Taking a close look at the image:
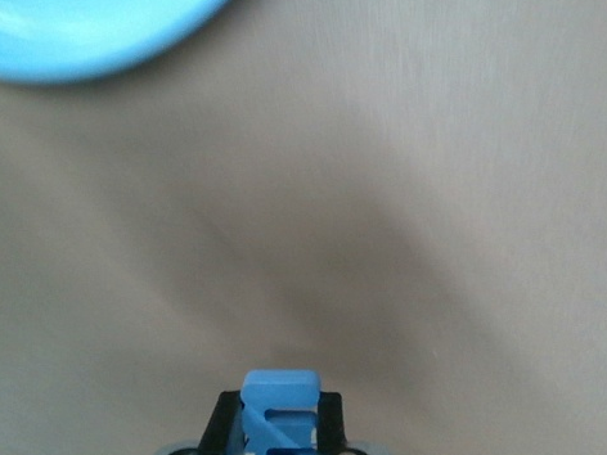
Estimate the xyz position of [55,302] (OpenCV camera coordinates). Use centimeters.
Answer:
(-10.8, 3.3, 21.7)

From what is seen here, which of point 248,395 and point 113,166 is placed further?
point 113,166

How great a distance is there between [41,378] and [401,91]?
0.659 feet

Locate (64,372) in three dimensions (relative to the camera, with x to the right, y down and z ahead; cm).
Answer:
(-10.8, 6.5, 22.5)

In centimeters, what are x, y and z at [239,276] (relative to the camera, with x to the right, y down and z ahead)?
(-2.6, 2.0, 20.6)

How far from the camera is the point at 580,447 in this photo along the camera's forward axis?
0.679 feet

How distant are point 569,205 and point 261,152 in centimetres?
11.8

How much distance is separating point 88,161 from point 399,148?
0.124m

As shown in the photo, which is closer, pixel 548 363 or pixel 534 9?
pixel 534 9

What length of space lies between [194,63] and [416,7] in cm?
8.3

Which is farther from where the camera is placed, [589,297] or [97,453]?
[97,453]

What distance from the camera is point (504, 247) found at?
0.192m

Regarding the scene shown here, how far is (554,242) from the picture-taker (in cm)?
18.9

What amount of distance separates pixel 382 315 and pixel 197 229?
0.083 metres

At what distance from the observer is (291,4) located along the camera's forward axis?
180 millimetres

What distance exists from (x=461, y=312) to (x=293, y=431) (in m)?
0.090

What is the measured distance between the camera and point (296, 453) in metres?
0.147

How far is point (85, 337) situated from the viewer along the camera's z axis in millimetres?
220

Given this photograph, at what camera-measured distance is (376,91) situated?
0.604 ft

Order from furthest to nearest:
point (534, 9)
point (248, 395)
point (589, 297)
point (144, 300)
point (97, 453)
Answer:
1. point (97, 453)
2. point (144, 300)
3. point (589, 297)
4. point (534, 9)
5. point (248, 395)

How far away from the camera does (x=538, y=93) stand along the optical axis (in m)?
0.178

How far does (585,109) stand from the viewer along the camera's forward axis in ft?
0.584

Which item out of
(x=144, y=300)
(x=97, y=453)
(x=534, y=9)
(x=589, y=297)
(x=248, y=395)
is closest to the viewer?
(x=248, y=395)
